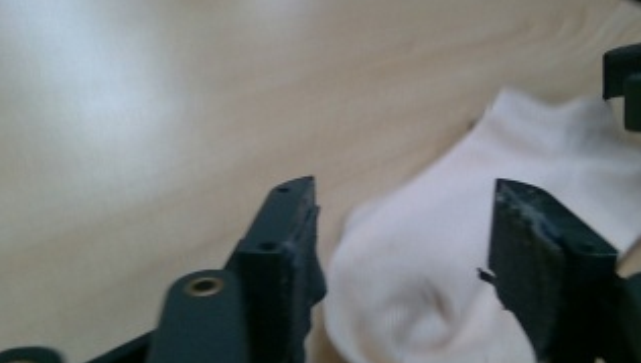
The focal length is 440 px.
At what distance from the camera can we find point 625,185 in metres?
0.18

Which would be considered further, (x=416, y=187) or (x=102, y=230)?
(x=416, y=187)

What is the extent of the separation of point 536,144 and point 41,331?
186mm

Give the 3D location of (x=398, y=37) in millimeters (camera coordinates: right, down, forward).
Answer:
(50, -90, 278)

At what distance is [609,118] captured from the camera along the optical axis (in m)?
0.20

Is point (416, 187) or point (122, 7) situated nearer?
point (416, 187)

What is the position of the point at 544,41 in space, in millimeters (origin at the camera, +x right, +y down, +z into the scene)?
(167, -105, 319)

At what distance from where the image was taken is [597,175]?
0.577 ft

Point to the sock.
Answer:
(449, 246)

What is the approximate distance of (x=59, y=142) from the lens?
16.7cm

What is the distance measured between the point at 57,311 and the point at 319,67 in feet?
0.53

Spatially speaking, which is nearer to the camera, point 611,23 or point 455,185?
point 455,185

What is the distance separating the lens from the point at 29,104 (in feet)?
0.58

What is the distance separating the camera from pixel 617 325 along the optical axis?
0.06 m

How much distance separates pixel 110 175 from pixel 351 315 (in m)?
0.10

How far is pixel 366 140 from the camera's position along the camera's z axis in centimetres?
19.7

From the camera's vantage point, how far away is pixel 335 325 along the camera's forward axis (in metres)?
0.11

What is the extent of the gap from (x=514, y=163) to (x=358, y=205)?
7.1 cm
